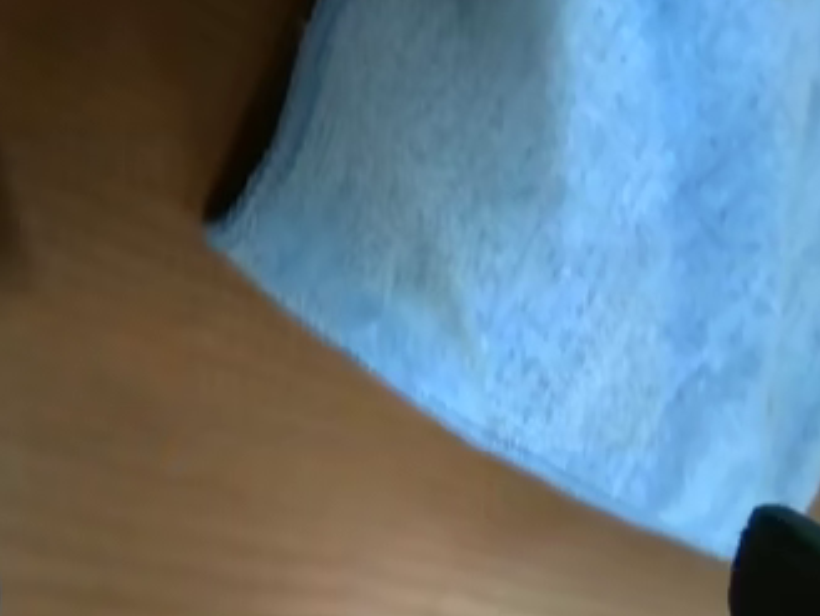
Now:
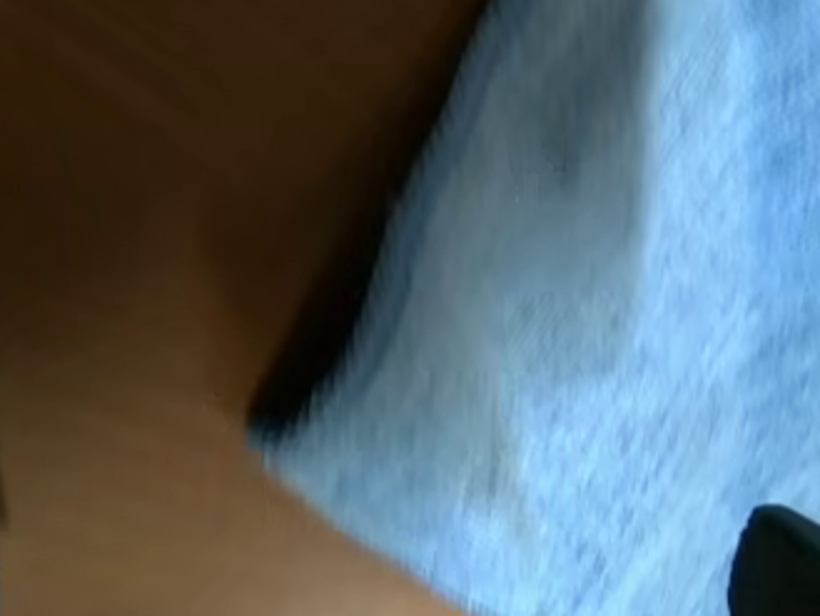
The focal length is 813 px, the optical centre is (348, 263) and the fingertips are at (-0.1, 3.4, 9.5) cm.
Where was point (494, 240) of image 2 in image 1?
[401, 67]
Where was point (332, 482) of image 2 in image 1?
[271, 256]
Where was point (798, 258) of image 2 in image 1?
[699, 96]
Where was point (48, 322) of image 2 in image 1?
[35, 113]
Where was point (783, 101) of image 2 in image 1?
out of view
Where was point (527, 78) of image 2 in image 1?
out of view
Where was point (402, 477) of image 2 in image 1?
[331, 257]
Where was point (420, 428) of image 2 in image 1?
[342, 211]
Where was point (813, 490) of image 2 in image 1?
[749, 323]
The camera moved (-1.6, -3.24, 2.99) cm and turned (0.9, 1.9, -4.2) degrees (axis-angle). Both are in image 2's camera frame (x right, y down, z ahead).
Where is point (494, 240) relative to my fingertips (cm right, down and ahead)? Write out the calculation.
Match in image 1: (401, 67)
Lens distortion: small
Corrected for the turn = (401, 67) rotated by (-0.9, -1.9, 4.2) degrees = (388, 84)
Shift in y = 84 - 240 = -156 px
Pixels from centre = 84 - 263 = -179 px
Depth = (focal length * move down - pixels from centre * move ahead) / shift = (813 * (-3.24) - (-179) * 2.99) / (-156) = (-2634.12 - (-535.21)) / (-156) = -2098.91 / (-156) = 13.5 cm
Right of the camera = (x - centre x) * depth / focal length = (494 - 348) * 13.5 / 813 = 2.4 cm
Down from the camera = (y - centre y) * depth / focal length = (240 - 263) * 13.5 / 813 = -0.4 cm
From the fingertips = (right, down, depth) - fingertips = (2.4, -0.4, 13.5) - (-0.1, 3.4, 9.5) = (2.5, -3.8, 4.0) cm
Between the fingers? no
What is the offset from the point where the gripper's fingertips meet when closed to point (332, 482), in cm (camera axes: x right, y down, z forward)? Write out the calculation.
Match in image 1: (271, 256)
Lens distortion: small
Corrected for the turn = (271, 256) rotated by (-0.9, -1.9, 4.2) degrees = (244, 262)
Shift in y = 262 - 482 = -220 px
Pixels from centre = 262 - 263 = -1 px
Depth = (focal length * move down - pixels from centre * move ahead) / shift = (813 * (-3.24) - (-1) * 2.99) / (-220) = (-2634.12 - (-2.99)) / (-220) = -2631.13 / (-220) = 12.0 cm
Right of the camera = (x - centre x) * depth / focal length = (332 - 348) * 12.0 / 813 = -0.2 cm
Down from the camera = (y - centre y) * depth / focal length = (482 - 263) * 12.0 / 813 = 3.2 cm
From the fingertips = (right, down, depth) - fingertips = (-0.2, 3.2, 12.0) - (-0.1, 3.4, 9.5) = (-0.1, -0.2, 2.5) cm
Between the fingers? no
